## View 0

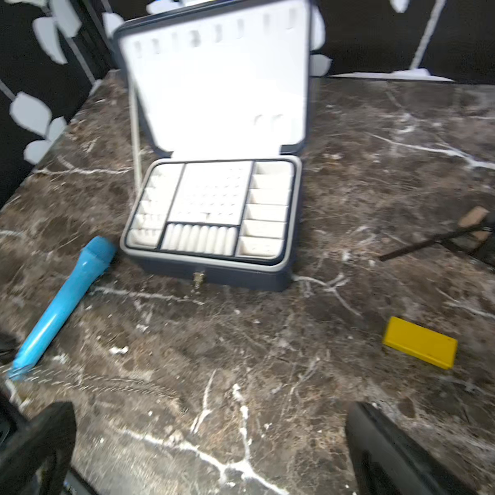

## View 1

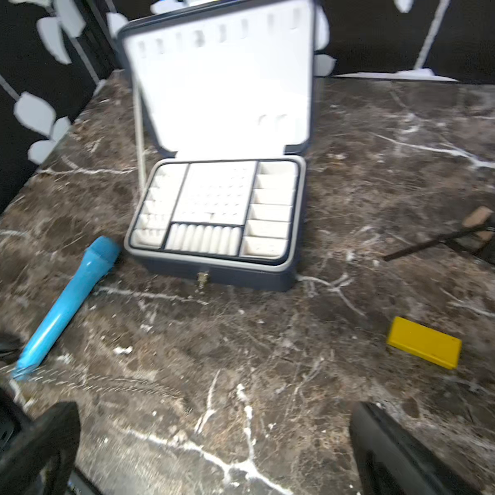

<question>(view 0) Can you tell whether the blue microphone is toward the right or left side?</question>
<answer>Left</answer>
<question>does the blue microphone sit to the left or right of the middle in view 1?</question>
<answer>Left</answer>
